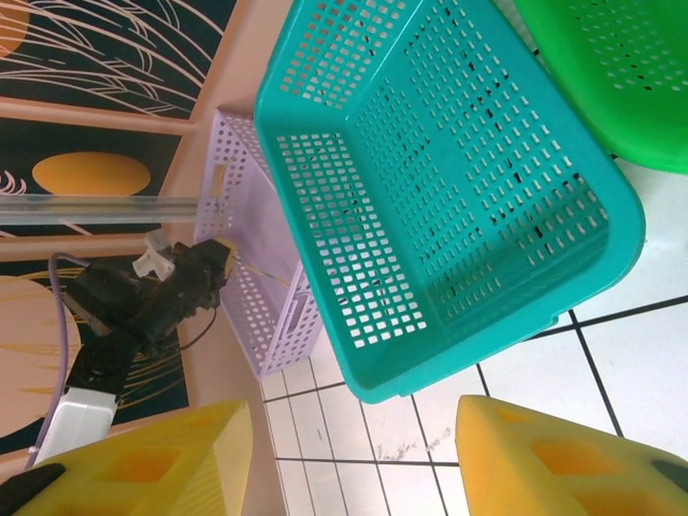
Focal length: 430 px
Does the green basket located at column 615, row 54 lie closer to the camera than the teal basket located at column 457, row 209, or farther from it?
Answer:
Closer
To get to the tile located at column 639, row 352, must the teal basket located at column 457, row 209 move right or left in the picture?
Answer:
Right
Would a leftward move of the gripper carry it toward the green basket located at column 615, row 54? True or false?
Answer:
False
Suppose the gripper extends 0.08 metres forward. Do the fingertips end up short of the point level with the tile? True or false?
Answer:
True
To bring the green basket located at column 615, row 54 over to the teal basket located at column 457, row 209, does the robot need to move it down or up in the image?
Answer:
Down
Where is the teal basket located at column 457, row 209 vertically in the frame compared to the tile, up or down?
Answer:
Up
